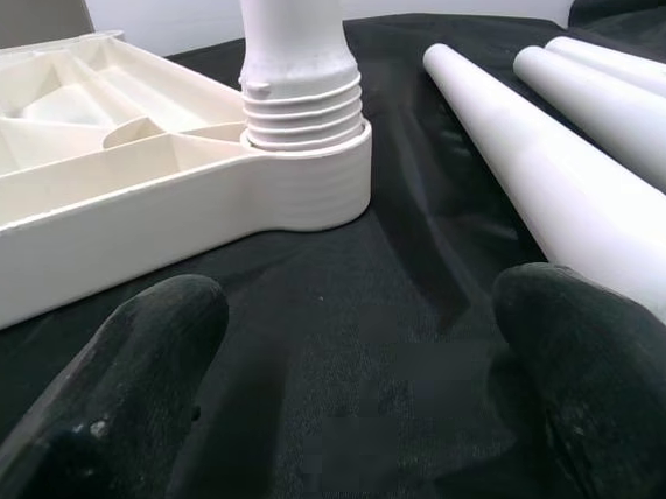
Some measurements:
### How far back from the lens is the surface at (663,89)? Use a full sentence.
Looking through the camera, the surface at (663,89) is about 21.8 cm away.

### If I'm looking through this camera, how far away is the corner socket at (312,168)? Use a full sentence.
The corner socket at (312,168) has a depth from the camera of 16.4 cm.

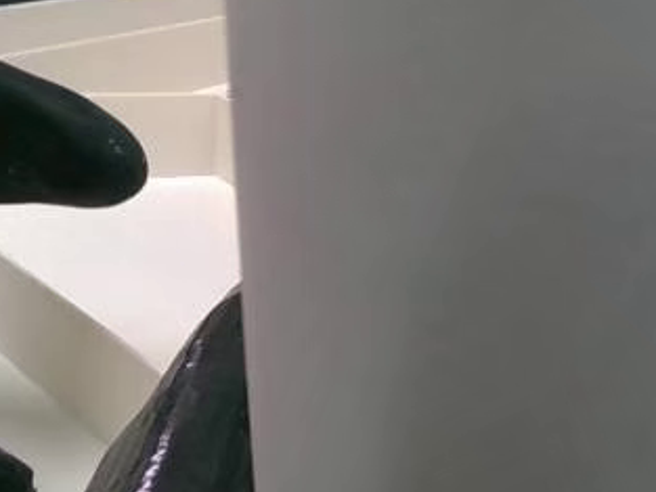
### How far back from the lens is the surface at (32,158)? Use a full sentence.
Looking through the camera, the surface at (32,158) is about 15.9 cm away.

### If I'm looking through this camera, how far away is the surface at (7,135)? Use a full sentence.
The surface at (7,135) has a depth from the camera of 15.9 cm.

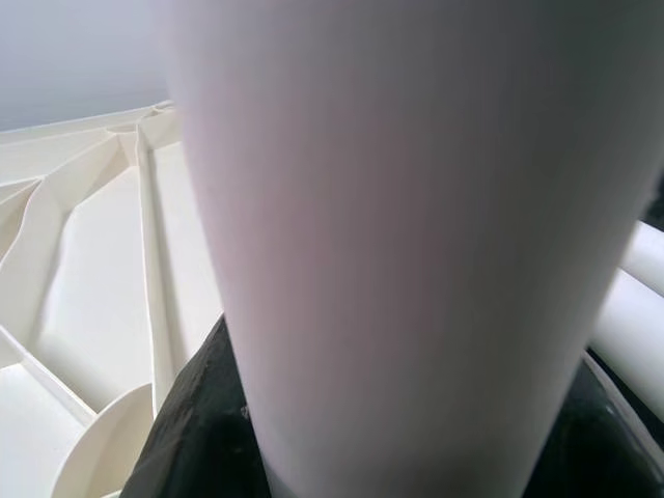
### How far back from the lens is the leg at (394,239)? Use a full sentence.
Looking through the camera, the leg at (394,239) is about 4.9 cm away.

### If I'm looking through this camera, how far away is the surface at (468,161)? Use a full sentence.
The surface at (468,161) has a depth from the camera of 4.5 cm.

